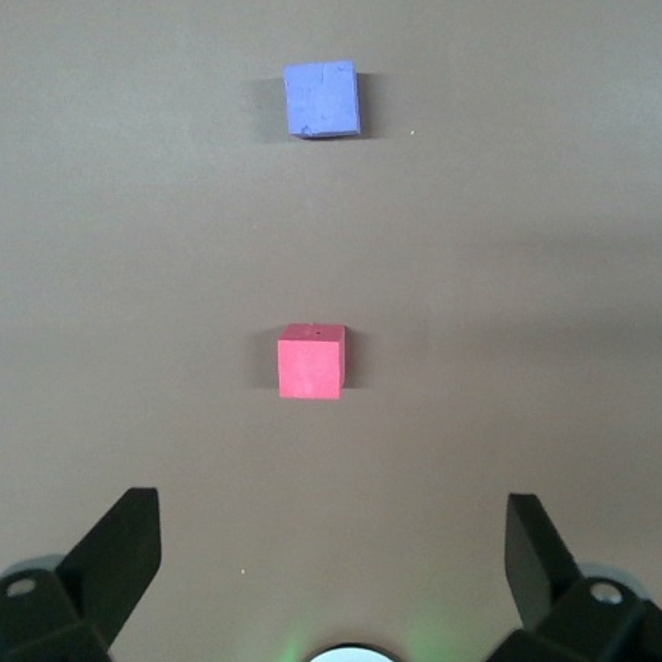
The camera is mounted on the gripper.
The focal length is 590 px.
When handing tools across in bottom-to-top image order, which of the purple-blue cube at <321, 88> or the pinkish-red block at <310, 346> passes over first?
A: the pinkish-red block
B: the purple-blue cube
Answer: A
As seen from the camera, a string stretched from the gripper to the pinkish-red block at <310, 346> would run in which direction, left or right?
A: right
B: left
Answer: B
